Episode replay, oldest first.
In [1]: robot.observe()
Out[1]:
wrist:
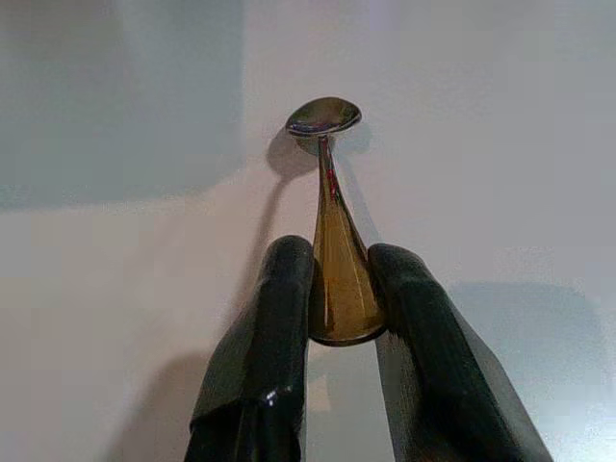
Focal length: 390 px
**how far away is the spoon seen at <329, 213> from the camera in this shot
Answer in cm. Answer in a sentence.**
The camera is 11.8 cm from the spoon seen at <329, 213>.

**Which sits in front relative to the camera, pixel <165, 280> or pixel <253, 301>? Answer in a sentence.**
Pixel <253, 301> is nearer the lens.

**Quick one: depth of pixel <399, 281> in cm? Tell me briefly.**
7.9 cm.

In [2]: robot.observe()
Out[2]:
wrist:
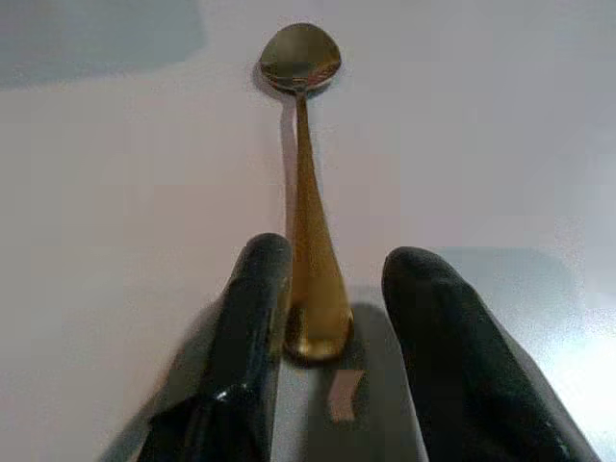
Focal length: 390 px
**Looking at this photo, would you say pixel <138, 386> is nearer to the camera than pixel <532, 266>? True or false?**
true

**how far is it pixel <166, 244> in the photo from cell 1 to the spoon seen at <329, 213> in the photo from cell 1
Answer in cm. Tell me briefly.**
About 7.5 cm apart.

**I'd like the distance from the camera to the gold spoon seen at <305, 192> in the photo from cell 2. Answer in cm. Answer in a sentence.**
Its depth is about 12.8 cm.

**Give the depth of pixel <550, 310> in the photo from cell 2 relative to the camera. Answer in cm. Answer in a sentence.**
It's roughly 11.3 cm from the lens.

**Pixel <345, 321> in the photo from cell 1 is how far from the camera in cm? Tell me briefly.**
Roughly 8.7 cm from the viewpoint.

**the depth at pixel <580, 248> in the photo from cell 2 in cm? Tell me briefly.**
Somewhere near 12.2 cm.

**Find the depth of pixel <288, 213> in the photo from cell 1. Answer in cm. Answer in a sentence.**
Pixel <288, 213> in the photo from cell 1 sits about 16.4 cm away.

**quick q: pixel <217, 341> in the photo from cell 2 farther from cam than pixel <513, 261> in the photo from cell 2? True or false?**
false

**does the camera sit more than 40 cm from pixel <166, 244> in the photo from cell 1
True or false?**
false

